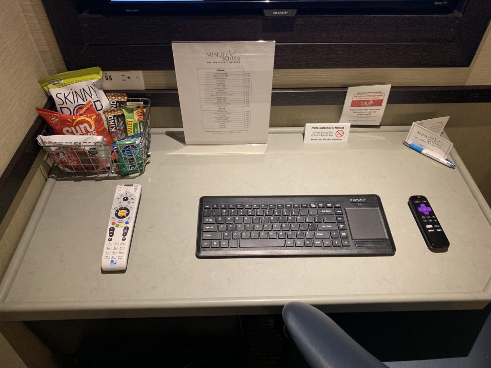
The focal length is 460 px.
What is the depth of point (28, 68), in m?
0.993
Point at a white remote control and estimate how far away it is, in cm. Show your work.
Pixel: (121, 227)
Opposite edges: (111, 270), (130, 184)
Apparent size = sqrt((130 - 111)^2 + (270 - 184)^2) = 88 px
Real size: about 18.3 cm
Distance = focal length * real size / apparent size = 460 * 18.3 / 88 = 95.7 cm
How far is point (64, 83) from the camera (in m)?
1.032
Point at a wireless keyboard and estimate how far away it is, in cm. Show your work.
Pixel: (293, 226)
Opposite edges: (199, 226), (387, 226)
Apparent size = 387 - 199 = 188 px
Real size: about 39.4 cm
Distance = focal length * real size / apparent size = 460 * 39.4 / 188 = 96.4 cm
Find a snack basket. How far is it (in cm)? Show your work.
Pixel: (103, 154)
Opposite edges: (52, 161), (149, 146)
Apparent size = sqrt((149 - 52)^2 + (161 - 146)^2) = 98 px
Real size: about 22.2 cm
Distance = focal length * real size / apparent size = 460 * 22.2 / 98 = 104.2 cm
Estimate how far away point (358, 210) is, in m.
0.987
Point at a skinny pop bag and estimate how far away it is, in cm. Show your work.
Pixel: (76, 90)
Opposite edges: (41, 85), (105, 94)
Apparent size = sqrt((105 - 41)^2 + (94 - 85)^2) = 65 px
Real size: about 14.6 cm
Distance = focal length * real size / apparent size = 460 * 14.6 / 65 = 103.3 cm
